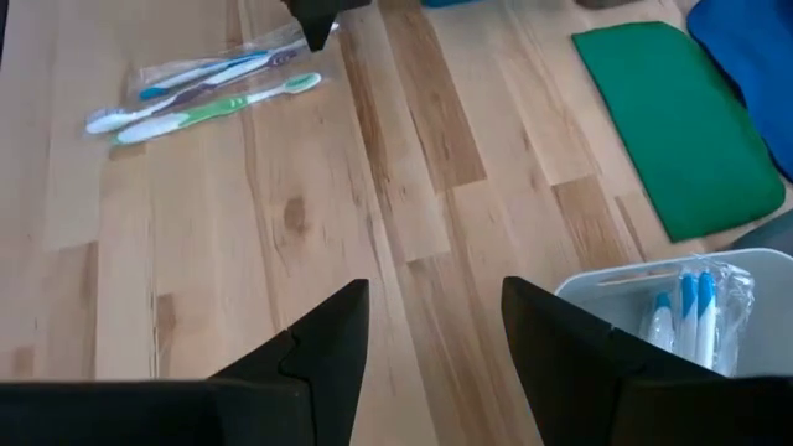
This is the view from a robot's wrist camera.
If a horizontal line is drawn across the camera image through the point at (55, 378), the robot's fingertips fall above it.
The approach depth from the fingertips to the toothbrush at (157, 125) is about 0.25 m.
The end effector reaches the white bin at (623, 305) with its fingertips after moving 0.14 m right, 0.09 m down and 0.14 m forward.
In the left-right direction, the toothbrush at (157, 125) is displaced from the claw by 0.22 m left.
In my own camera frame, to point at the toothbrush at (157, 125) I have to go up.
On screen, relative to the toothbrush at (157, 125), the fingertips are lower.
